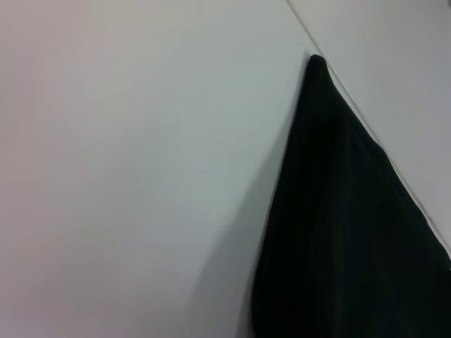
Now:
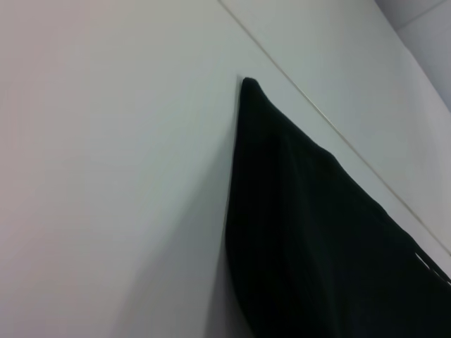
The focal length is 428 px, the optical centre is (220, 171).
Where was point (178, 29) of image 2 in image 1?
out of view
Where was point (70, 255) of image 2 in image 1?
out of view
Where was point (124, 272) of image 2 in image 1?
out of view
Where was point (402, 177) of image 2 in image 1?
[420, 164]
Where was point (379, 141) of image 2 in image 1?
[401, 116]
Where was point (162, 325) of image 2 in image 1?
out of view
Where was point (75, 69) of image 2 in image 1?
out of view
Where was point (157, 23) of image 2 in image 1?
out of view
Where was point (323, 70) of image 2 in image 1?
[347, 12]
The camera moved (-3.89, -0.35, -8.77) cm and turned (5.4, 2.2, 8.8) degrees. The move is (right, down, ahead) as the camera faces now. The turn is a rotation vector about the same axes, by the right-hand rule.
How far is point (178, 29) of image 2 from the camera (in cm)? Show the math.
In image 1: out of view, so can't triangulate
Depth by eye ~ 29.3 cm
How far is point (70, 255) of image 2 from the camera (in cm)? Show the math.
In image 1: out of view, so can't triangulate
Depth by eye ~ 16.9 cm
